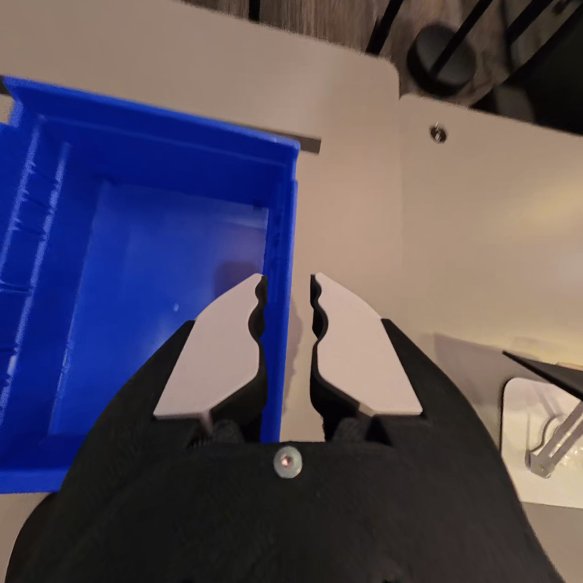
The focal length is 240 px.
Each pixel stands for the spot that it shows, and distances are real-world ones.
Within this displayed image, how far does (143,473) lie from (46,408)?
26.5 cm

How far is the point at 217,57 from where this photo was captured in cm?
31.9

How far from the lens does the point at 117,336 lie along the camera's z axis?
250 mm

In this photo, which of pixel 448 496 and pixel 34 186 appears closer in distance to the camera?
pixel 448 496

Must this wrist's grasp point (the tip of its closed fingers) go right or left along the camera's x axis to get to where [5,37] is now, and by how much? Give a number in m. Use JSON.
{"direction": "left", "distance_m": 0.314}

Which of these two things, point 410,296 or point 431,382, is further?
point 410,296

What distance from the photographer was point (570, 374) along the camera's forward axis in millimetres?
233

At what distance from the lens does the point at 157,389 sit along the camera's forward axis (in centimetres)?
6.9

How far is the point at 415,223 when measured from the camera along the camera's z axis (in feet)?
1.271

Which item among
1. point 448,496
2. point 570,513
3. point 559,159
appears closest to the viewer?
point 448,496

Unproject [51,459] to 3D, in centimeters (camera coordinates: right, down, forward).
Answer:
(-19.4, 13.6, 19.8)

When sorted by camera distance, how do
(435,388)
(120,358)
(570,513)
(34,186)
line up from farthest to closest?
(570,513) > (120,358) > (34,186) > (435,388)

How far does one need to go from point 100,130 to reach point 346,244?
0.270 metres

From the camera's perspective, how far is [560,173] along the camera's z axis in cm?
46.7

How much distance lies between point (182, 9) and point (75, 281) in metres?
0.372

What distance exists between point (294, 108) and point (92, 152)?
0.248 meters

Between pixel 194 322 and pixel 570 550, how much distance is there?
62.6cm

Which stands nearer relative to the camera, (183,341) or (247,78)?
(183,341)

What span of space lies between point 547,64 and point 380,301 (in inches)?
30.56

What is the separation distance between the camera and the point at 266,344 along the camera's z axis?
0.222 meters

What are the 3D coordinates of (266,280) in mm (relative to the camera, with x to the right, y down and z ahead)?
(-15, -7, 146)

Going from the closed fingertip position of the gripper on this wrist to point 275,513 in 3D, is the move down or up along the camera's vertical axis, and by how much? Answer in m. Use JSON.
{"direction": "down", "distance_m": 0.046}

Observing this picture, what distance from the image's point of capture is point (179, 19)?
0.315 meters

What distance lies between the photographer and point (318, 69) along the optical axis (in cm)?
34.9

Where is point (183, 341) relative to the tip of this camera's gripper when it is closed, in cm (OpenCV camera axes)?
(-3.6, 2.4, -6.0)

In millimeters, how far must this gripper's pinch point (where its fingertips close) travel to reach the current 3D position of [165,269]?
185

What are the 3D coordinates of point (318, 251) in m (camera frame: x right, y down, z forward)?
(0.034, -0.051, 0.311)
